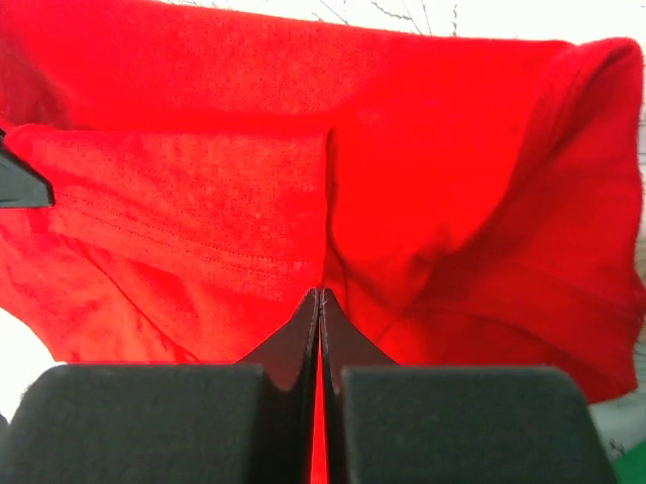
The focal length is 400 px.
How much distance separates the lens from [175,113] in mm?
192

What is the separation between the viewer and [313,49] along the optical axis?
0.153m

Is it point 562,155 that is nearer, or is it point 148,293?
point 562,155

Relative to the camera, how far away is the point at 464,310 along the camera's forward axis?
14.2 centimetres

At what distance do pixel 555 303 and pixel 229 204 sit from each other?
0.125 meters

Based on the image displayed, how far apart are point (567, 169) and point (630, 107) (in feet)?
0.069

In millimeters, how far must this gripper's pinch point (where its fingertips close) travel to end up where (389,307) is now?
27

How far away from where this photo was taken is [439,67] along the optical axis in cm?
13.4

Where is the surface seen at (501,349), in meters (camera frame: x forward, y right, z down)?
(0.142, 0.064, 0.037)

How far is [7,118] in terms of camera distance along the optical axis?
248 millimetres

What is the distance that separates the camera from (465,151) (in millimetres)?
131

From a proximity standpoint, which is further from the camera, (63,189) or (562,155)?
(63,189)

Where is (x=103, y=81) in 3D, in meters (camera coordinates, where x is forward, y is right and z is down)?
(0.210, -0.117, -0.088)

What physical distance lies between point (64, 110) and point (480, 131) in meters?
0.232

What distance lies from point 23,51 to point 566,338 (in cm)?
30.9

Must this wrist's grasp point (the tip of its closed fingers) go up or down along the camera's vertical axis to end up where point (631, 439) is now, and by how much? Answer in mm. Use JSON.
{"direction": "down", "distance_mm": 47}

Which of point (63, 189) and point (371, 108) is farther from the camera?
point (63, 189)

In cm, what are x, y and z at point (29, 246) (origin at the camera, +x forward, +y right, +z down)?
(27.9, -20.9, 0.0)

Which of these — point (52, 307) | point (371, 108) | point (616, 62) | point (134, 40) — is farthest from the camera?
point (52, 307)

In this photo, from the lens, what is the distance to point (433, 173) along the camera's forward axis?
13.7 cm

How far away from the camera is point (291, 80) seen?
0.523 feet

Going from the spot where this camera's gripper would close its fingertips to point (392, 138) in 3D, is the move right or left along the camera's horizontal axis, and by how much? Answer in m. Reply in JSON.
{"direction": "right", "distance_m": 0.026}

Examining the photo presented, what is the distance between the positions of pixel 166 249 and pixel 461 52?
148 mm

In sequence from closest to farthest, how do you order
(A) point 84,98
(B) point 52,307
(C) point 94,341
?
(A) point 84,98 → (C) point 94,341 → (B) point 52,307

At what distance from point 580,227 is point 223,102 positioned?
14.8 cm

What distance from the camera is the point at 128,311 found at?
24.3cm

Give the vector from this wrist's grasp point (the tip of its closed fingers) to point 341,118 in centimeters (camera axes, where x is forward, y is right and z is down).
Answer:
(0.3, 0.8, -6.8)
